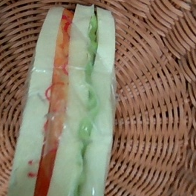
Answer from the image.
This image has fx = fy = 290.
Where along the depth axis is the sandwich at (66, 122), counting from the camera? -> It's roughly 16.2 centimeters from the lens.
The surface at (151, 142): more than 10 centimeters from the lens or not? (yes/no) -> Yes.
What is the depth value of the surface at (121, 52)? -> Maybe 22.2 centimeters.
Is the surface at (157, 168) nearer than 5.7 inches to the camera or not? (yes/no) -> No.
